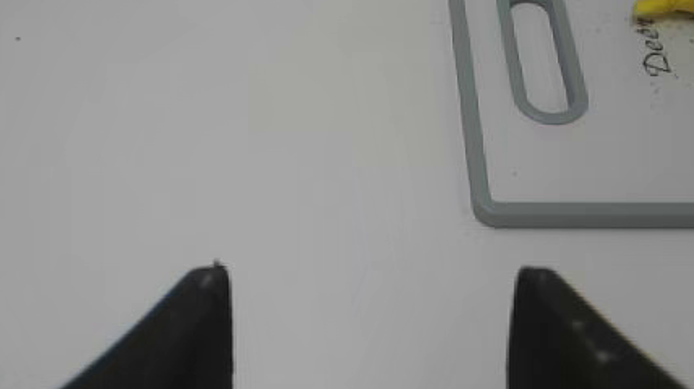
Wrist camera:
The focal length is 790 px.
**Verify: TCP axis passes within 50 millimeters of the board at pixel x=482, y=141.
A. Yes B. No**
B.

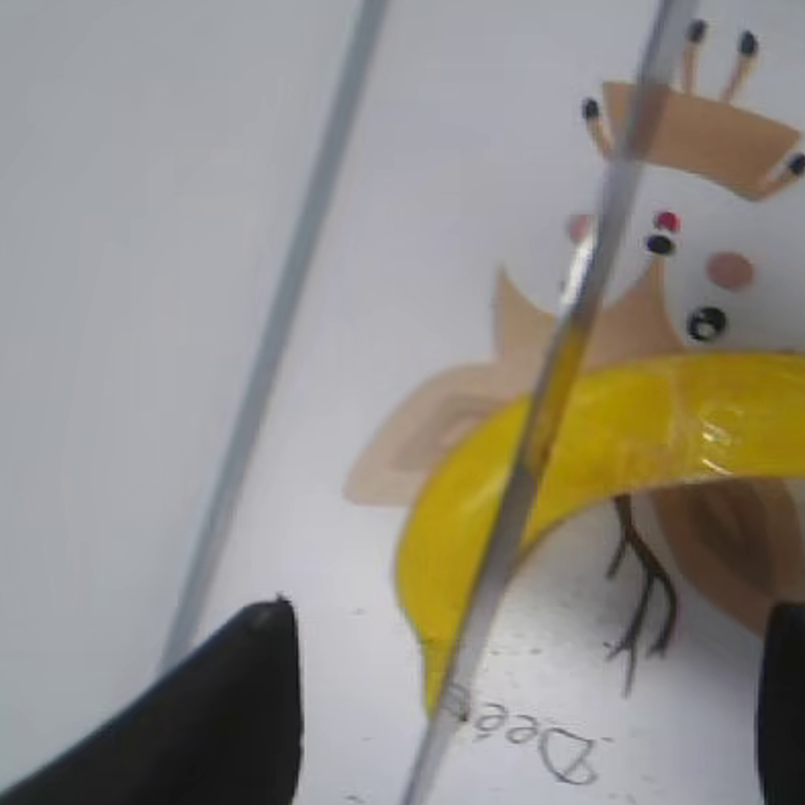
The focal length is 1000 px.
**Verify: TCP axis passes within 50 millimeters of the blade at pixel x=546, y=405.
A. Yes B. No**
A.

